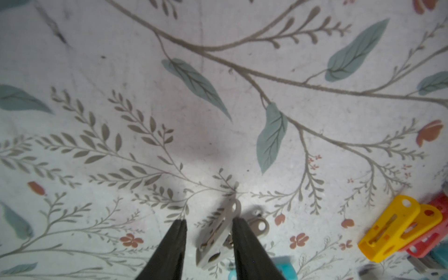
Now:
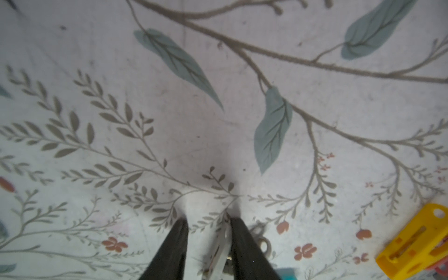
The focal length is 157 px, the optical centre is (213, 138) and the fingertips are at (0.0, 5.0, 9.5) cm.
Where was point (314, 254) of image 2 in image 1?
[307, 242]
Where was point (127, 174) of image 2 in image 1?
[147, 176]
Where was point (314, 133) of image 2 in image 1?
[305, 139]
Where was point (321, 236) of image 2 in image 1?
[312, 226]
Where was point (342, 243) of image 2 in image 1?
[330, 232]
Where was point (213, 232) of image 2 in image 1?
[219, 225]
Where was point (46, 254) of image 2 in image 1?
[67, 252]
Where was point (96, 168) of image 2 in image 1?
[121, 171]
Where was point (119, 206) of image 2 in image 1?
[138, 205]
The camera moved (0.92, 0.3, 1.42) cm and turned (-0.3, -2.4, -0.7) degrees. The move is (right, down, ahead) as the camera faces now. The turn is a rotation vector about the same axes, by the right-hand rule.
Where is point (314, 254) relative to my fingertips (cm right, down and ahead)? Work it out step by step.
Match in image 1: (307, 242)
Lens distortion: small
Without the rotation = (307, 242) rotated by (0.3, 2.4, 0.7) degrees = (314, 245)
Shift in y = 245 - 254 = -9 px, too small to triangulate
Depth ≈ 11.4 cm
Right of the camera ≈ 7.5 cm
Down from the camera ≈ 7.9 cm
From the fingertips = (right, down, depth) - fingertips = (7.5, 7.9, 11.4) - (0.0, 5.0, 9.5) = (7.5, 2.9, 1.9) cm
Between the fingers? no
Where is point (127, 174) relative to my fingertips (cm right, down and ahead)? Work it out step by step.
Match in image 1: (147, 176)
Lens distortion: small
Without the rotation = (147, 176) rotated by (0.3, 2.4, 0.7) degrees = (154, 174)
Shift in x = 154 - 127 = 27 px
Pixels from centre = 154 - 213 = -59 px
Depth = (focal length × move right - pixels from centre × move ahead) / shift = (157 × 0.92 - (-59) × 1.42) / 27 = (144.44 - (-83.78)) / 27 = 228.22 / 27 = 8.5 cm
Right of the camera = (x - centre x) × depth / focal length = (127 - 213) × 8.5 / 157 = -4.7 cm
Down from the camera = (y - centre y) × depth / focal length = (174 - 138) × 8.5 / 157 = 1.9 cm
From the fingertips = (right, down, depth) - fingertips = (-4.7, 1.9, 8.5) - (0.0, 5.0, 9.5) = (-4.7, -3.1, -1.0) cm
Between the fingers? no
